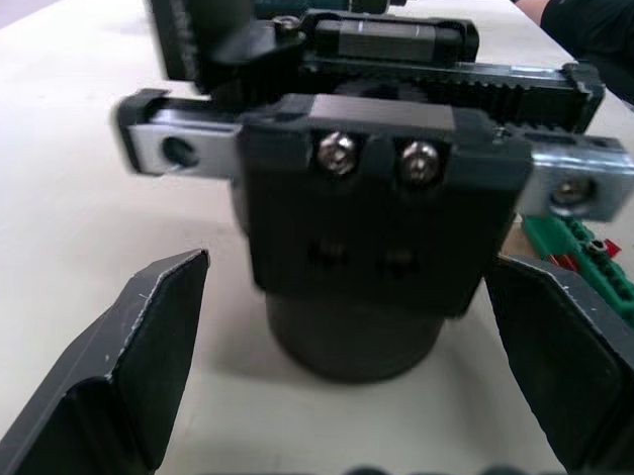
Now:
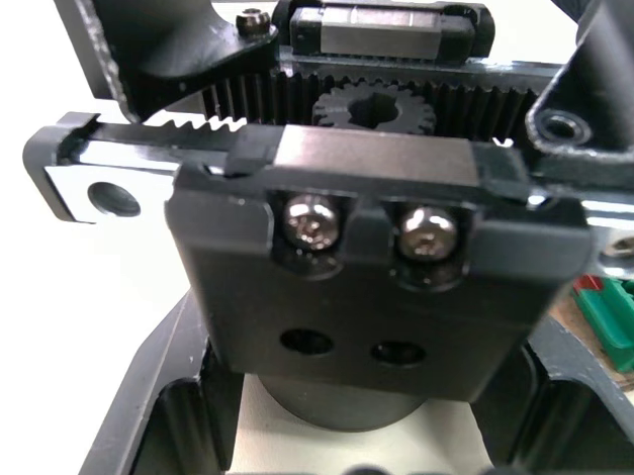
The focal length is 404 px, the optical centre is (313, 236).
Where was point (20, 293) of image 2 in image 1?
[63, 267]
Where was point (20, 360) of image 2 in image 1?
[65, 321]
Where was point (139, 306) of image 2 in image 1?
hidden
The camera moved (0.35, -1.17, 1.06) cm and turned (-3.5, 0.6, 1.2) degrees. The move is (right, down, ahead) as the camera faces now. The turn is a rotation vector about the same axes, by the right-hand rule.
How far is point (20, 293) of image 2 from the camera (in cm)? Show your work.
Match in image 1: (63, 267)
Lens distortion: small
With the camera's turn undone = (63, 267) rotated by (3.5, -0.6, -1.2) degrees = (58, 248)
Shift in y = 248 - 293 = -45 px
Pixels from centre = 248 - 236 = 12 px
Depth = (focal length * move down - pixels from centre * move ahead) / shift = (404 * (-1.17) - 12 * 1.06) / (-45) = (-472.68 - 12.72) / (-45) = -485.4 / (-45) = 10.8 cm
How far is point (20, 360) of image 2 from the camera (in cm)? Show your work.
Match in image 1: (65, 321)
Lens distortion: small
With the camera's turn undone = (65, 321) rotated by (3.5, -0.6, -1.2) degrees = (64, 301)
Shift in y = 301 - 360 = -59 px
Pixels from centre = 301 - 236 = 65 px
Depth = (focal length * move down - pixels from centre * move ahead) / shift = (404 * (-1.17) - 65 * 1.06) / (-59) = (-472.68 - 68.9) / (-59) = -541.58 / (-59) = 9.2 cm
